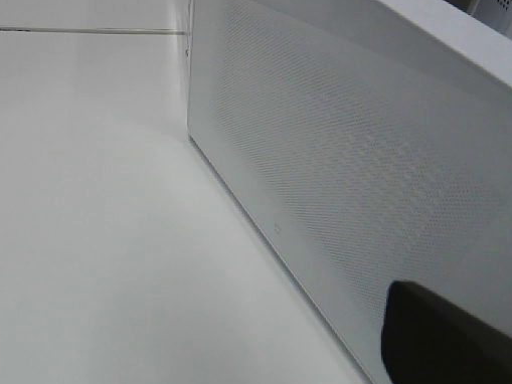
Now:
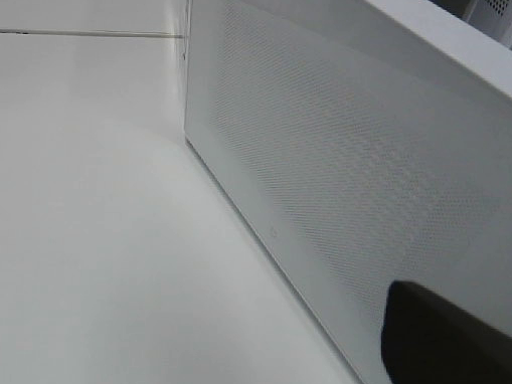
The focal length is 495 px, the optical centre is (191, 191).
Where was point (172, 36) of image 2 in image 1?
[175, 33]
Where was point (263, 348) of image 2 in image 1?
[267, 345]
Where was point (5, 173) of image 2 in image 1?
[8, 171]
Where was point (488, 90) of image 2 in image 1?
[494, 84]
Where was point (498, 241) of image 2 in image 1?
[504, 236]
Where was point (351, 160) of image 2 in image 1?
[355, 155]
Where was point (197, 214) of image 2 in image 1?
[201, 211]
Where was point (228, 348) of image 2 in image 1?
[233, 345]
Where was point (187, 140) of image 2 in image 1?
[191, 137]
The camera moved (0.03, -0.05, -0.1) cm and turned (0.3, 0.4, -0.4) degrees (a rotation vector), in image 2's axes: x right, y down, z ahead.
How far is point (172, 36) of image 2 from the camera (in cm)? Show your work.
Same point in image 1: (175, 33)
Lens distortion: small
Corrected for the turn = (175, 33) rotated by (-0.3, -0.4, 0.4) degrees = (173, 36)
Parallax in x = 173 - 172 = 1 px, too small to triangulate
Estimated depth: about 69.3 cm
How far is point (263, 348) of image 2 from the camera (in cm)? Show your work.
Same point in image 1: (267, 345)
Lens distortion: small
Corrected for the turn = (267, 345) rotated by (-0.3, -0.4, 0.4) degrees = (263, 348)
Parallax in x = 263 - 263 = 0 px, too small to triangulate
Estimated depth: about 38.1 cm
